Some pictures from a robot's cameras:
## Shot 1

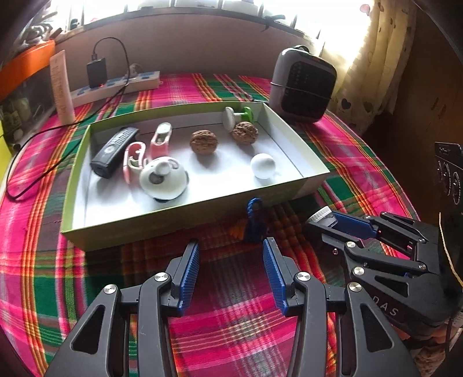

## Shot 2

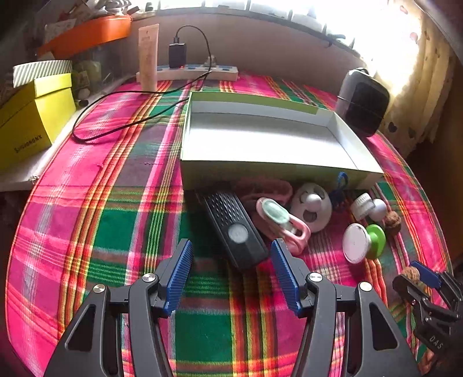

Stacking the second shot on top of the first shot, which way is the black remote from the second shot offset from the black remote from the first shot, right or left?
right
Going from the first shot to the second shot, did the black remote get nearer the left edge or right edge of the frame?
right edge
